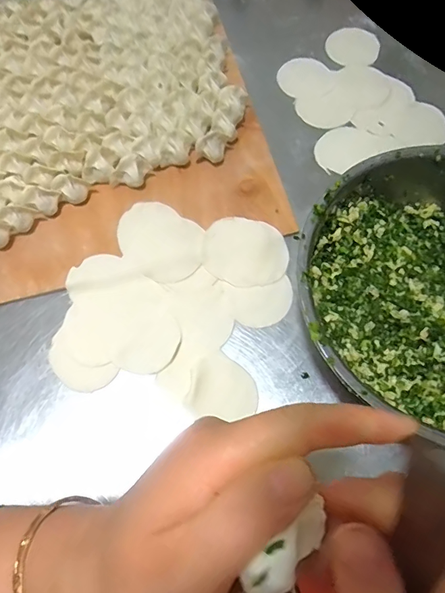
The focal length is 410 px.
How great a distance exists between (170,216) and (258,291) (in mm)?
134

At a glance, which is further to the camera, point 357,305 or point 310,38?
point 310,38

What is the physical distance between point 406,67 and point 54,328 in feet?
1.89

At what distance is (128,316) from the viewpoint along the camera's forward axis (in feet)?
1.42

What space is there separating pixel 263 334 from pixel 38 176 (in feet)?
1.02

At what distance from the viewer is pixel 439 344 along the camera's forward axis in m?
0.37

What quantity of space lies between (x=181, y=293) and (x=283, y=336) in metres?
0.12

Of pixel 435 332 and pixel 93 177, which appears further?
pixel 93 177

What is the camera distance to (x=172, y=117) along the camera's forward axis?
1.614 ft

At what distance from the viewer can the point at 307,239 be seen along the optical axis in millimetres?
368

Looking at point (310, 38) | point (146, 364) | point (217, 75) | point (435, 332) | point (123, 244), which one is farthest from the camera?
point (310, 38)

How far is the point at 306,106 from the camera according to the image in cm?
53.9

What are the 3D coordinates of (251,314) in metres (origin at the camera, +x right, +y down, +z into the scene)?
(0.031, 0.019, 0.434)

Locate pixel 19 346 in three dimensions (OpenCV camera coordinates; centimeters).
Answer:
(-21.1, 5.2, 42.6)

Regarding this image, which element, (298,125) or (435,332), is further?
(298,125)

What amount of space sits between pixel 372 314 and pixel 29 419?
347 millimetres

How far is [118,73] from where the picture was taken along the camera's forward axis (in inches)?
20.53

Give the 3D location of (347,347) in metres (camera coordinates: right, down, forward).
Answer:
(0.113, 0.047, 0.372)

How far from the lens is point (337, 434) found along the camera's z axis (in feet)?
0.52

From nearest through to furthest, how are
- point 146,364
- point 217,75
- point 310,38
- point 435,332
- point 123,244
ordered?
point 435,332, point 146,364, point 123,244, point 217,75, point 310,38

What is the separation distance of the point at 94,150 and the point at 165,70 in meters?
0.15

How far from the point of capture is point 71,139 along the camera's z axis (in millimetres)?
482

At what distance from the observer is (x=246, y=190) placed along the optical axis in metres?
0.49
